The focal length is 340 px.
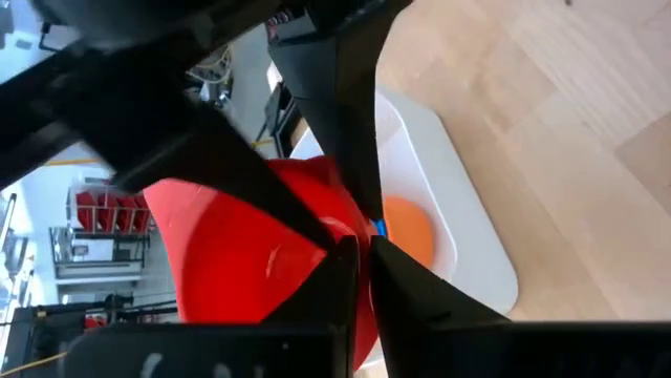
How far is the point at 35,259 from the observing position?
3.46m

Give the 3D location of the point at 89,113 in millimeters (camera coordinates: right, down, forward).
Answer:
(-51, -16, 69)

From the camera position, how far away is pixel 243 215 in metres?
0.12

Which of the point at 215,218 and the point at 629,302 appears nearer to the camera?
the point at 215,218

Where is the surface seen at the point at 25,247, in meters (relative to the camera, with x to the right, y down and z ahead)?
(-3.210, 0.561, 3.448)

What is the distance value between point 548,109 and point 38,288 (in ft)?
15.08

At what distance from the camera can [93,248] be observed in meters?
3.75

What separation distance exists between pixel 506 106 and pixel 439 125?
0.177 ft

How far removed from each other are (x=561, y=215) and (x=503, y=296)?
0.06 m

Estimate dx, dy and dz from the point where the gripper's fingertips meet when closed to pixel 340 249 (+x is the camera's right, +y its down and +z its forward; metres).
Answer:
(-0.010, -0.004, -0.019)

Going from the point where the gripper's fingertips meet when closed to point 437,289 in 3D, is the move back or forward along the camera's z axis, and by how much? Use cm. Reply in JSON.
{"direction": "back", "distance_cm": 4.2}

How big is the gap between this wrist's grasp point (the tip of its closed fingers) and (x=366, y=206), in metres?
0.02

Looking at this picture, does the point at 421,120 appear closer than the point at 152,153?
No

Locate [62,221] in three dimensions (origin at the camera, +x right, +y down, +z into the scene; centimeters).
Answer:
(-303.1, 31.2, 368.7)

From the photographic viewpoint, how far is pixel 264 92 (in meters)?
2.88

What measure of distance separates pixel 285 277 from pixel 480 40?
23.3cm

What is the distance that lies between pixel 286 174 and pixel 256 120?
10.018ft

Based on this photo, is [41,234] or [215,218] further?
[41,234]

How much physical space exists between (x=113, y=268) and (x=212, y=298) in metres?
4.50

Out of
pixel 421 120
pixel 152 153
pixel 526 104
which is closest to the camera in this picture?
pixel 152 153

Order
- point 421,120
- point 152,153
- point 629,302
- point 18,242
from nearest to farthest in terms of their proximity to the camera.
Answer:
point 152,153 → point 629,302 → point 421,120 → point 18,242

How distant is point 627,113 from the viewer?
177 mm

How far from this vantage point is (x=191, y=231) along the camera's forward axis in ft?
0.36

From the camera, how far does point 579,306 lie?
190 millimetres

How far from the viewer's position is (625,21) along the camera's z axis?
182 millimetres

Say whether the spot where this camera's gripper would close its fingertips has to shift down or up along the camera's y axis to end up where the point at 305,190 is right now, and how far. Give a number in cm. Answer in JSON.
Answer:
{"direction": "up", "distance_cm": 2.0}

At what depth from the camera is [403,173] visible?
0.31 m
